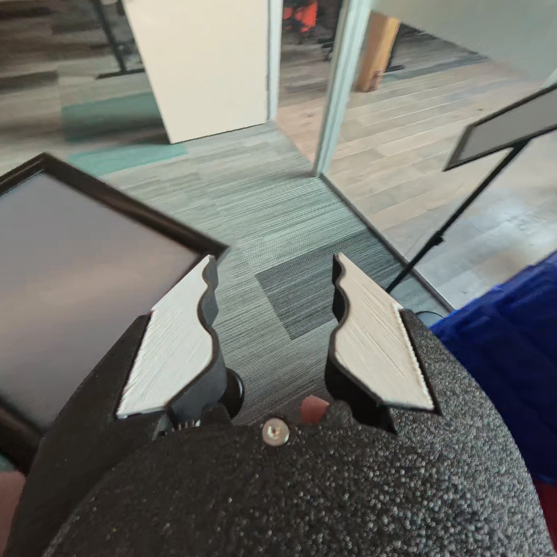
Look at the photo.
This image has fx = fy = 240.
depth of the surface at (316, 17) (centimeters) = 379.4
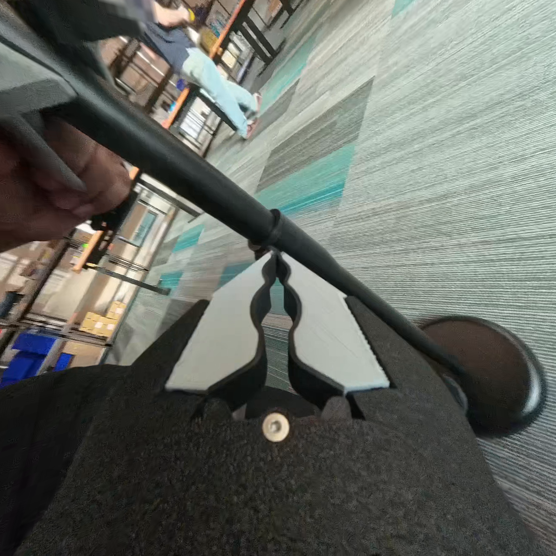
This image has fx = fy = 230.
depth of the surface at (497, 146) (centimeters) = 66.1
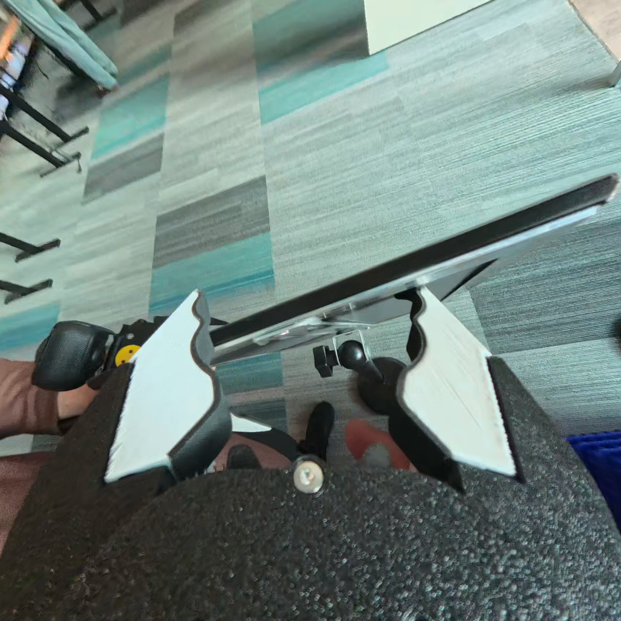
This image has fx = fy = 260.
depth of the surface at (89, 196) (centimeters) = 238.4
